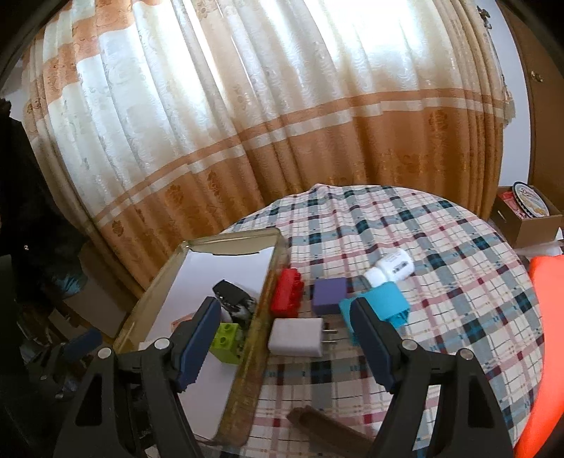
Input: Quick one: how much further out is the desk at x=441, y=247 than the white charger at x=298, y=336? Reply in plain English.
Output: Depth difference is 3.8 centimeters.
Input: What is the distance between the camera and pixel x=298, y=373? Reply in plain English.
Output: Pixel x=298, y=373 sits about 18.8 centimeters away.
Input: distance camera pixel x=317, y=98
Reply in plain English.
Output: About 46.7 centimeters from the camera.
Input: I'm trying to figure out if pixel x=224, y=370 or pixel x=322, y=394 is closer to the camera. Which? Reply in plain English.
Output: Pixel x=322, y=394 is closer to the camera.
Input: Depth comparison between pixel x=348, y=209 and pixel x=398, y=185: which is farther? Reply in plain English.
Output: Pixel x=398, y=185 is deeper.
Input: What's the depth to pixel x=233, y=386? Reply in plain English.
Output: Around 14.3 centimeters.
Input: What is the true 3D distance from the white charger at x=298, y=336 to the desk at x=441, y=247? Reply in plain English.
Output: Around 22.1 centimeters, point to point.
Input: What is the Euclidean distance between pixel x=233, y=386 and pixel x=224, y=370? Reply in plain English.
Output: roughly 6.5 centimeters
